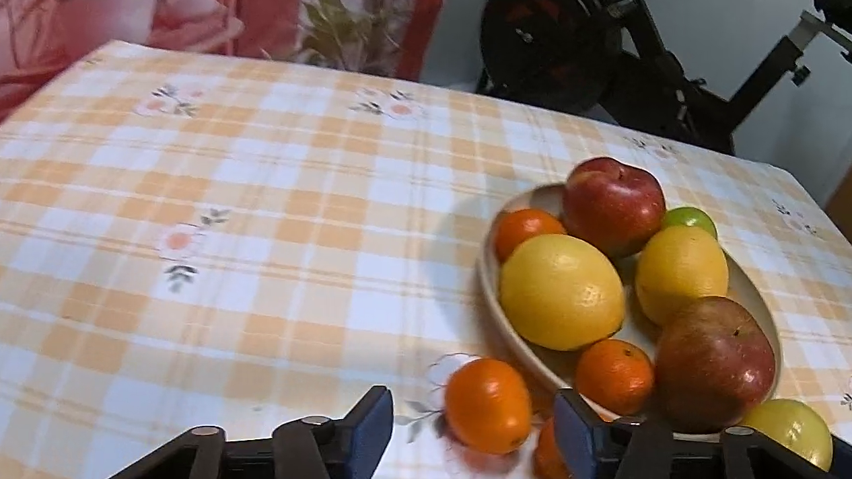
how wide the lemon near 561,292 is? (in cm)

5.7 cm.

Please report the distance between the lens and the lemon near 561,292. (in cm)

22.4 cm.

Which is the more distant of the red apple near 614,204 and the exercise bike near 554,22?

The exercise bike.

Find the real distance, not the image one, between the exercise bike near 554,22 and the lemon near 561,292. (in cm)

125.8 cm.

